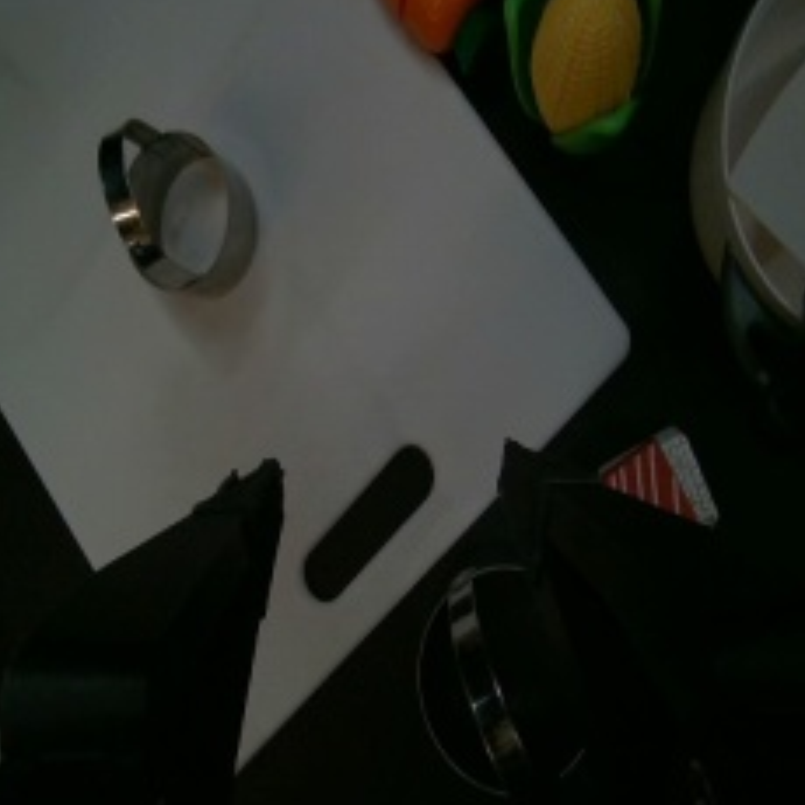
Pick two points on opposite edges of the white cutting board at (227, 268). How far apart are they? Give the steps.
Actual size ≈ 28.9 cm
Edge pixels: (18, 430), (456, 93)
Size in pixels = √((456 − 18)² + (430 − 93)²) = 553 px
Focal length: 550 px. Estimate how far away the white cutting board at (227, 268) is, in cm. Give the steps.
Distance = focal length × actual size / size in pixels = 550 × 28.9 / 553 = 28.7 cm
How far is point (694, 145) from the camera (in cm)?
23.5
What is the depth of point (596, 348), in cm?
25.6
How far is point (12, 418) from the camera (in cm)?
33.0
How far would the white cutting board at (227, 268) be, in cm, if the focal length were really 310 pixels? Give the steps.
Distance = focal length × actual size / size in pixels = 310 × 28.9 / 553 = 16.2 cm
